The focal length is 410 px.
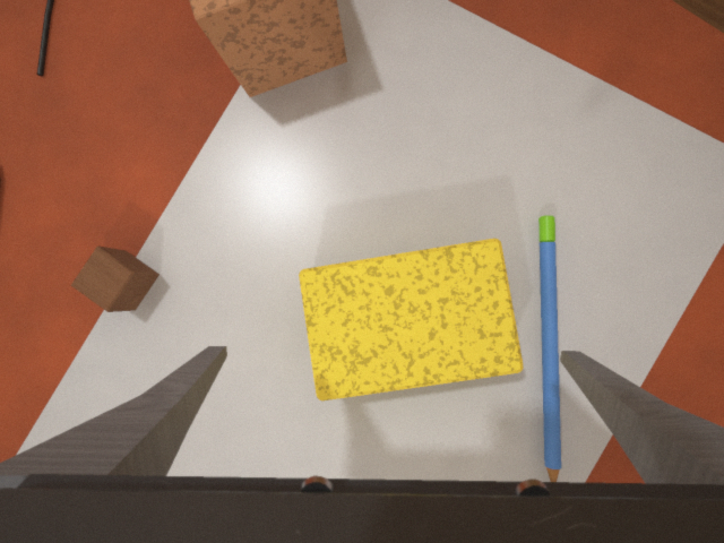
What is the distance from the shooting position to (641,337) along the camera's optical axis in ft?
0.74

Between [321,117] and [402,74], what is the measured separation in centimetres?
5.4

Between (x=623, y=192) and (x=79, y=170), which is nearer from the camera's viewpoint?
(x=623, y=192)

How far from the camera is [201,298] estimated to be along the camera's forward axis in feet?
0.79

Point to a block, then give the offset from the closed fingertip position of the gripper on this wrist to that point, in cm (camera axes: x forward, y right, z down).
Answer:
[114, 279], offset (8.6, -14.4, -2.2)

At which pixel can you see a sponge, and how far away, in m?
[410,320], 0.198 m

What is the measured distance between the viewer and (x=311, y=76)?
24.5 centimetres

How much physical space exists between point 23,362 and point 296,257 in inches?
7.12

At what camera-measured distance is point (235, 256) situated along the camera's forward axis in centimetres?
24.2

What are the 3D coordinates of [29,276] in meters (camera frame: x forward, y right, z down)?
(0.251, -0.205, 0.003)

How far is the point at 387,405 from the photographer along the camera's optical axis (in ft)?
0.76

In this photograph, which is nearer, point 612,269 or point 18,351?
point 612,269

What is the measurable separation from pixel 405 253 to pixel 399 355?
0.164ft

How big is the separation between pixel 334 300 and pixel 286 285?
0.05 m

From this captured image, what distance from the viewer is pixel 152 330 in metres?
0.24

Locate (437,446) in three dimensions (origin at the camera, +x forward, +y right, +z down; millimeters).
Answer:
(228, 42, 98)

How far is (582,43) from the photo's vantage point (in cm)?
23.8

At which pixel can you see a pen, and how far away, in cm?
(550, 346), 22.0 cm

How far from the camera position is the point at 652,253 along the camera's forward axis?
0.23 m
